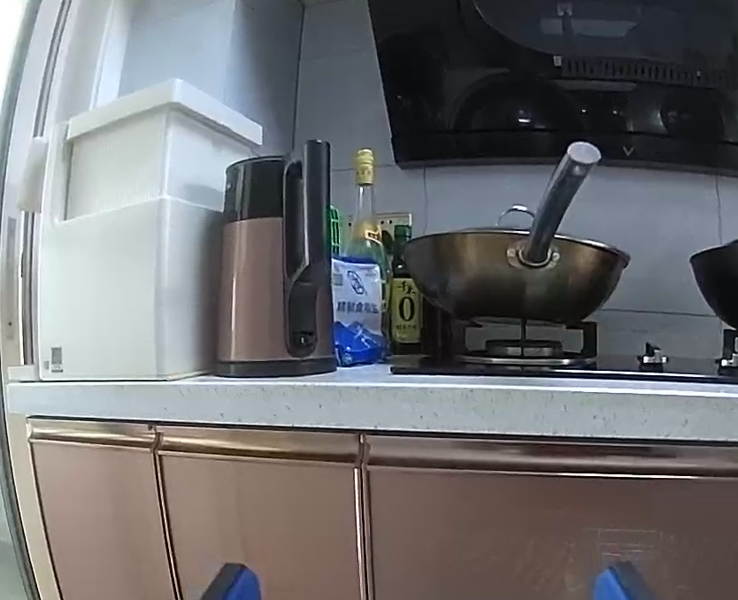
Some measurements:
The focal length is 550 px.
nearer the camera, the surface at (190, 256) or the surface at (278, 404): the surface at (278, 404)
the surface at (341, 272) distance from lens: 753 millimetres
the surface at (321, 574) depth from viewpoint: 525 millimetres
